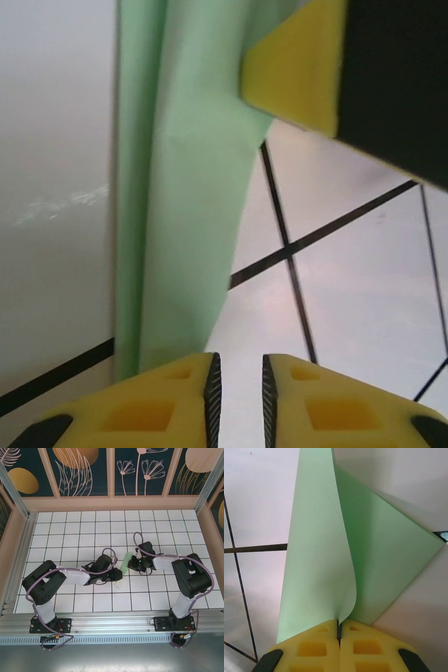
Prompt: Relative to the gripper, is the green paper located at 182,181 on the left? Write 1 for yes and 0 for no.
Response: 1

